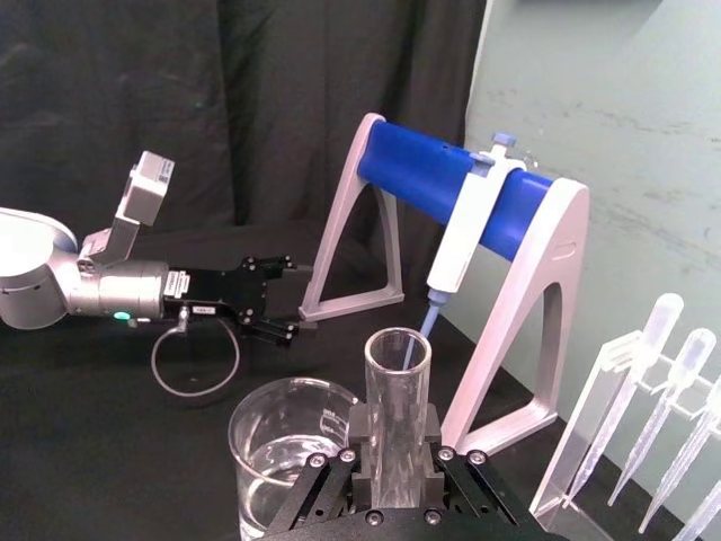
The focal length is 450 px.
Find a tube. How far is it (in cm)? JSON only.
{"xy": [397, 391], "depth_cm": 11.9}
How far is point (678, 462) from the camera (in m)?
0.285
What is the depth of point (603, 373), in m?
0.304
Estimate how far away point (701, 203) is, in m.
0.598
